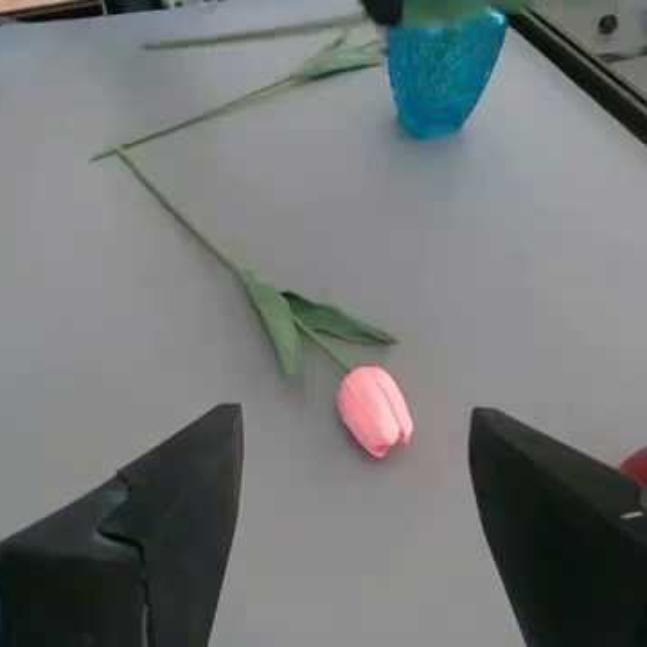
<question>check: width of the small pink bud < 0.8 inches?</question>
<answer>No</answer>
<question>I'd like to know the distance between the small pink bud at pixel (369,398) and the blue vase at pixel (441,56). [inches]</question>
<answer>10.1</answer>
